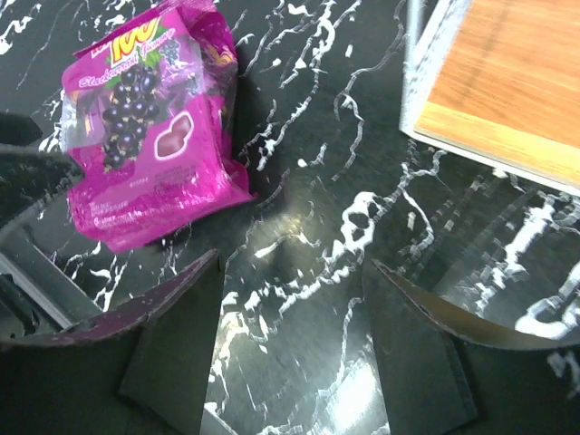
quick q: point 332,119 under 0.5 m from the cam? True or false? True.
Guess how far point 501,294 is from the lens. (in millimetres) 223 mm.
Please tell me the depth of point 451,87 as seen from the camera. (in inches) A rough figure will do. 9 in.
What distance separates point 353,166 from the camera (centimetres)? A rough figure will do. 26 cm.
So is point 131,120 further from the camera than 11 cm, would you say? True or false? True.
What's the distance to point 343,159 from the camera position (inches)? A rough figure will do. 10 in.
